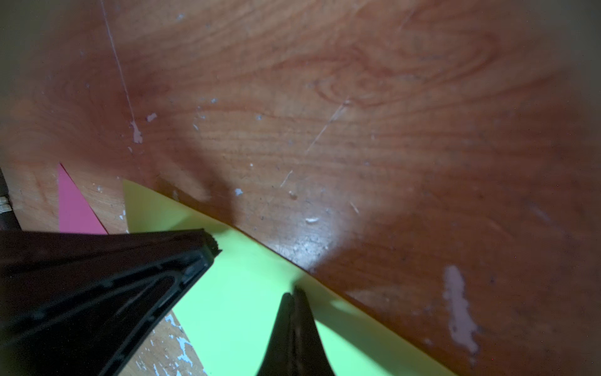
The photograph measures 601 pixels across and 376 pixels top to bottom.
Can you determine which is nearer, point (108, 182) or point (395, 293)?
point (395, 293)

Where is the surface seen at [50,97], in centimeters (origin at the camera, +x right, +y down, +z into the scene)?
(-20.6, -6.8, 17.7)

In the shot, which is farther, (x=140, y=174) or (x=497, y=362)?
(x=140, y=174)

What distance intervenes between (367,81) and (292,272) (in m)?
0.077

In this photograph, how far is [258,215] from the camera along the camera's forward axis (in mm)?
98

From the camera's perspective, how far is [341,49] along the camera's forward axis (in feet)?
0.217

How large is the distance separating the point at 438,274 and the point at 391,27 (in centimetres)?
7.1

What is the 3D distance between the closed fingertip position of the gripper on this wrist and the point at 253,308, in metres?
0.031

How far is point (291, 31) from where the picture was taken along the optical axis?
0.072 meters

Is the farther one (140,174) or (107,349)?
(140,174)

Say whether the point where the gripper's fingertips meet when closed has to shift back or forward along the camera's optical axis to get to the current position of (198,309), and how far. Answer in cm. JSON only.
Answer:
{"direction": "forward", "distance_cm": 4.4}

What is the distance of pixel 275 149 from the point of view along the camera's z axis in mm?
86

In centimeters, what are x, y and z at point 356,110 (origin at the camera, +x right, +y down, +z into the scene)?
(2.0, -2.2, 6.8)

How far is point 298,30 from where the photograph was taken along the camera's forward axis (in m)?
0.071

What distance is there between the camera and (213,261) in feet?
0.322

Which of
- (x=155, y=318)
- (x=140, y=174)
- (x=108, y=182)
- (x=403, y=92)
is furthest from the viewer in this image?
(x=108, y=182)

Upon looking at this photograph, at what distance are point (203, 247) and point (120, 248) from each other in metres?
0.028

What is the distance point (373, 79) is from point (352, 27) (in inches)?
0.63

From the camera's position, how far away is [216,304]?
0.421 ft

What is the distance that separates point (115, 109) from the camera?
0.135 metres

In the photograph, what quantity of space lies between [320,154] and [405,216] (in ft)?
0.113

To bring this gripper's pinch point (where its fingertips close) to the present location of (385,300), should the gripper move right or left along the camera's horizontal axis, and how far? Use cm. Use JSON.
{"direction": "right", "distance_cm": 3.3}

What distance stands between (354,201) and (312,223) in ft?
0.064

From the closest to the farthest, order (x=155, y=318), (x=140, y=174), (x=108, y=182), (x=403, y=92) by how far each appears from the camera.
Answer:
(x=403, y=92)
(x=155, y=318)
(x=140, y=174)
(x=108, y=182)

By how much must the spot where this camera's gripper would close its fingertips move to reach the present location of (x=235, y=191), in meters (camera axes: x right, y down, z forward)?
(-0.029, -0.047, 0.006)

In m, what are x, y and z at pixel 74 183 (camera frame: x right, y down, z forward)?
(-0.205, -0.001, 0.195)

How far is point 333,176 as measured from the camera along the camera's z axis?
0.251 feet
